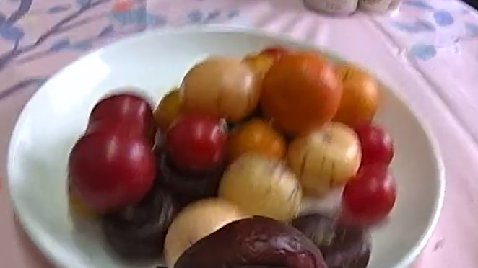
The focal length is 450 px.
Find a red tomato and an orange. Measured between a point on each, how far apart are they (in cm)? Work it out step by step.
Red tomato: at (196, 140), depth ≈ 22.0 cm
Orange: at (300, 84), depth ≈ 23.2 cm
Gap across the image ≈ 6.2 cm
Depth gap = 23.2 - 22.0 = 1.2 cm
Distance = √(gap across the image² + depth gap²) = √(6.2² + 1.2²) = 6.3 cm
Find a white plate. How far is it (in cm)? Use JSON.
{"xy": [152, 61], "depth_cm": 32.8}
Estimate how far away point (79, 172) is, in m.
0.187
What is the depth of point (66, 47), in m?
0.385
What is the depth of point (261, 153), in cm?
24.2
